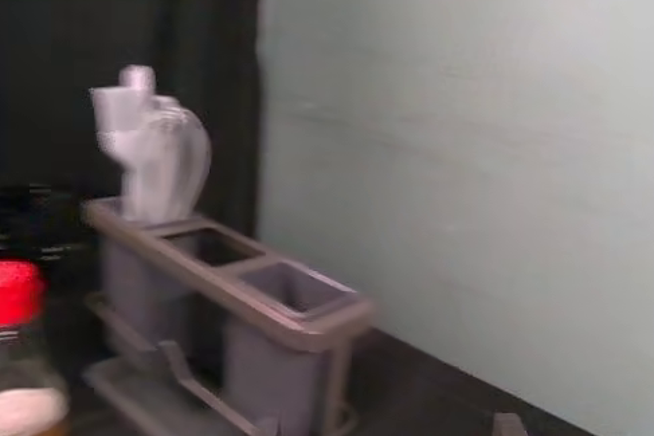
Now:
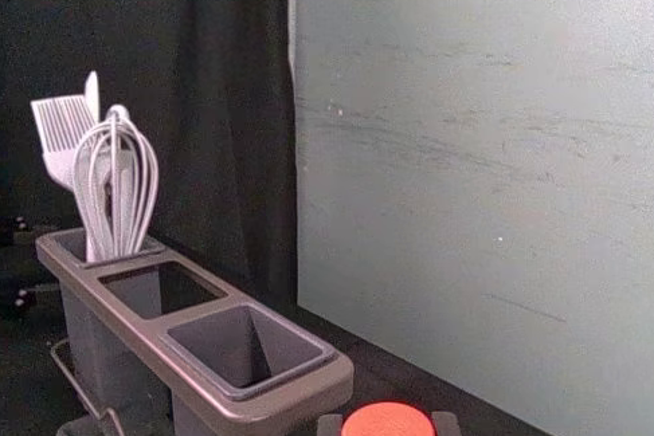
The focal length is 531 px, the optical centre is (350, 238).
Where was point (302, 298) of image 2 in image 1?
hidden
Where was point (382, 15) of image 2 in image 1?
[352, 20]
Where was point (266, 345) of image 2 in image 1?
[301, 290]
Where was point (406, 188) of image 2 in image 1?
[366, 178]
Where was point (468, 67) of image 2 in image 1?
[428, 75]
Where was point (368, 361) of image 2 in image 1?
hidden
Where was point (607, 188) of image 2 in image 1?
[539, 187]
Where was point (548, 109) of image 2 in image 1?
[495, 117]
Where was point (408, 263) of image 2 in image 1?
[365, 245]
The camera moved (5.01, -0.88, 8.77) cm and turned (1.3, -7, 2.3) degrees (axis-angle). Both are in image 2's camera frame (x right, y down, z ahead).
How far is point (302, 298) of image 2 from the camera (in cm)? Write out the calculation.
Same point in image 1: hidden, so can't triangulate
Depth: about 108.2 cm
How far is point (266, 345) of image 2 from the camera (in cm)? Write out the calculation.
Same point in image 1: (301, 290)
Lens distortion: small
With the camera's turn undone = (301, 290) rotated by (-1.3, 7, -2.3) degrees = (368, 303)
Parallax in x = 368 - 266 = 102 px
Pixels from centre = 368 - 350 = 18 px
Depth = (focal length * move right - pixels from centre * move ahead) / parallax = (531 * 5.01 - 18 * 8.77) / 102 = (2660.31 - 157.86) / 102 = 2502.45 / 102 = 24.5 cm
